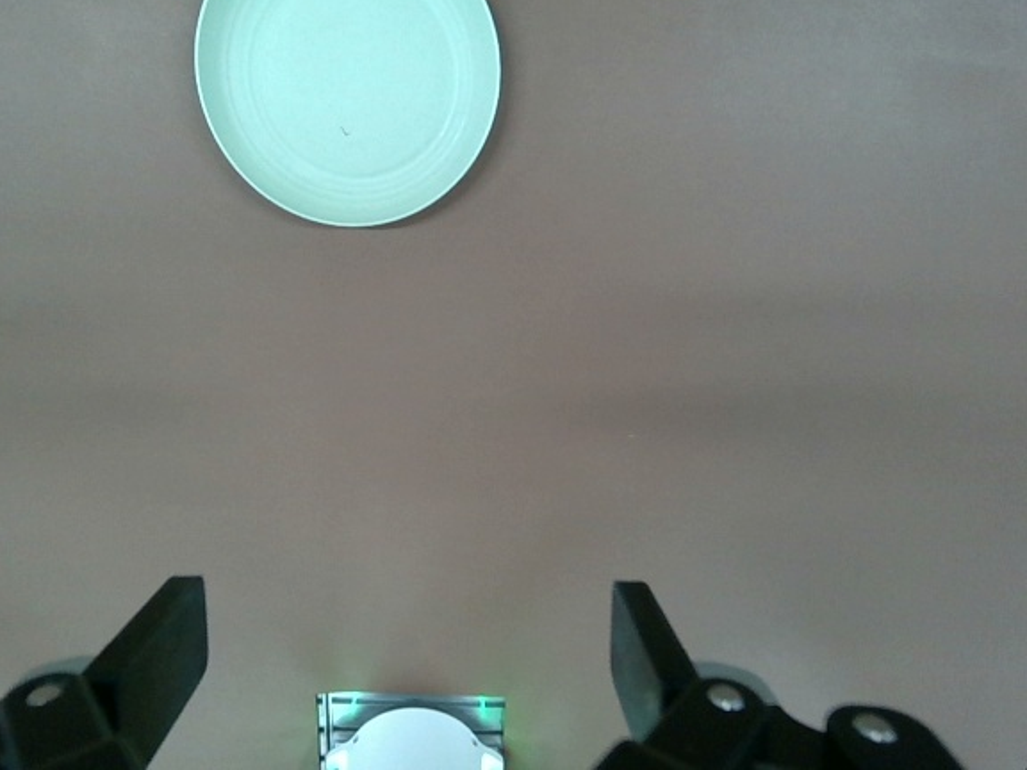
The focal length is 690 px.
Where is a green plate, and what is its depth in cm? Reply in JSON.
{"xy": [346, 47], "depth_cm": 52.3}
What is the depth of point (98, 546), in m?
0.660
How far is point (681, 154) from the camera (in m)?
0.550
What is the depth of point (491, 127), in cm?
52.4
